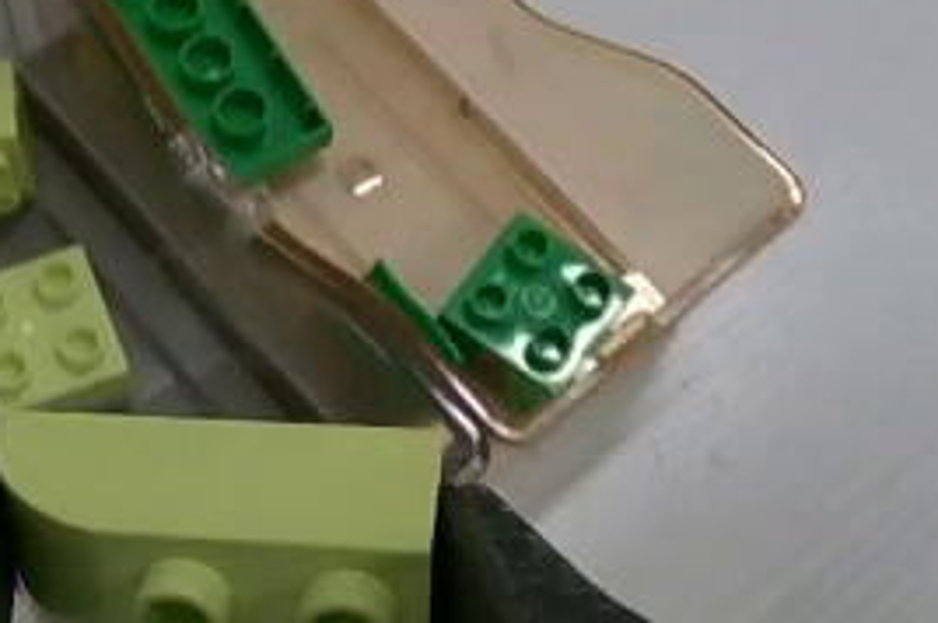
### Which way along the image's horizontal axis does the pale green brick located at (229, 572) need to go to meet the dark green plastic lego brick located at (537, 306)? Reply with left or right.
right

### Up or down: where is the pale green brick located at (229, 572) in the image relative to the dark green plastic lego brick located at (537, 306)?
down

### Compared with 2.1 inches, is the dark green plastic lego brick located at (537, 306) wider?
no

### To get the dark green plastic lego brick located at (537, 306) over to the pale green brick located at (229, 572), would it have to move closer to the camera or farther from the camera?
closer

